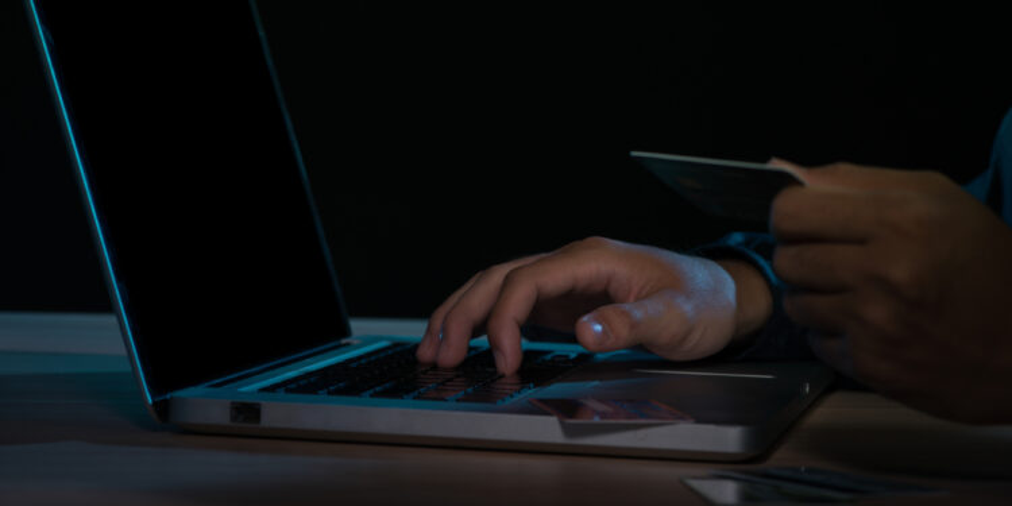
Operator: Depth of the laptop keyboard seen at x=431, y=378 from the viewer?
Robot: about 662 mm
